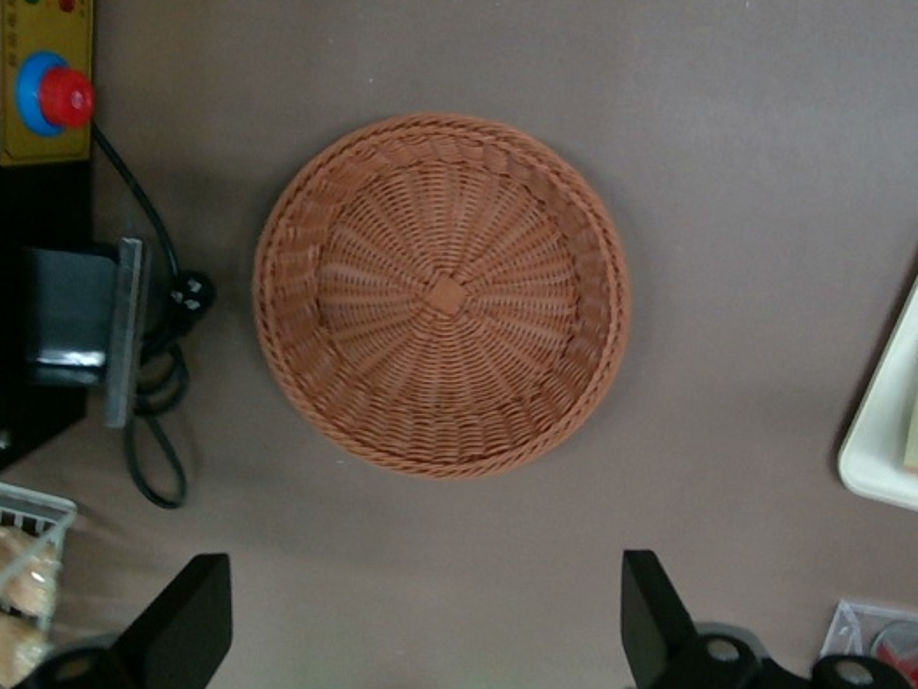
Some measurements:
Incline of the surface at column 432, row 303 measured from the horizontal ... 1°
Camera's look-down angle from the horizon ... 71°
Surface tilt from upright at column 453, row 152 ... 48°
